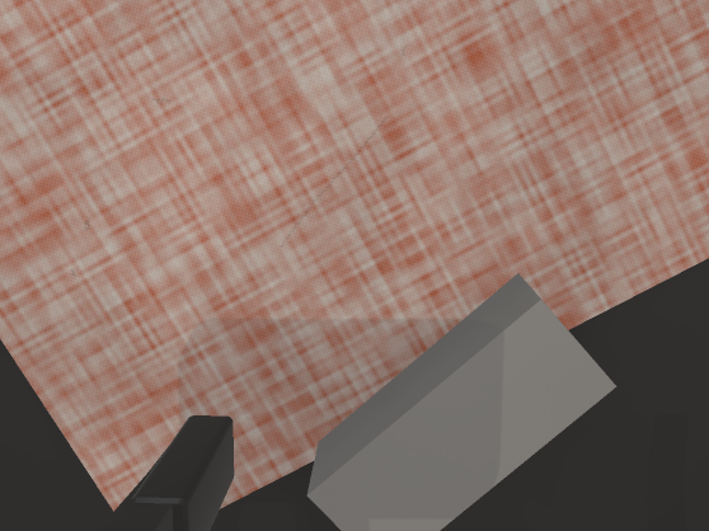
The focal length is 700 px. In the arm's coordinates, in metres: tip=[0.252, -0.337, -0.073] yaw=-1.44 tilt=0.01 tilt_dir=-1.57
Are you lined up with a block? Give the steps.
Block: pixel (456, 419)
Spot straight below the gripper: (484, 404)
Offset right in the image ~ -0.005 m
Offset up in the image ~ -0.003 m
Image right, in the arm's axes = (cos(yaw), sin(yaw)) = (cos(-1.44), sin(-1.44)) = (0.130, -0.991)
Image up, in the arm's axes = (-sin(yaw), cos(yaw)) = (0.991, 0.130)
Move = offset right * image right + offset up * image up = -0.005 * (0.130, -0.991) + (-0.003) * (0.991, 0.130) = (-0.004, 0.005) m
New position = tip + move = (0.252, -0.337) + (-0.004, 0.005) = (0.248, -0.332) m
Length of the move = sqrt((-0.004)**2 + 0.005**2) = 0.006 m
Lined up (within 0.02 m)? 0.006 < 0.02, so yes
